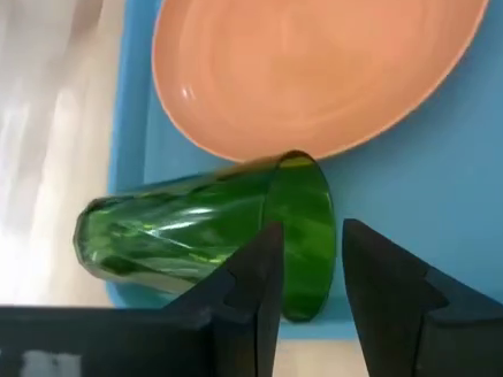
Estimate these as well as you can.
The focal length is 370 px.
<question>Nudging the green cup so it sits further from the image's vertical centre line means moving it which way, right or left?</question>
<answer>Left</answer>
<question>Is the green cup inside a full-height crop that spans from the image's right edge to the gripper?</question>
<answer>No</answer>
<question>If the robot turns its camera a little to the right, does the tray at (495, 183) move toward the middle of the view?</question>
<answer>Yes</answer>
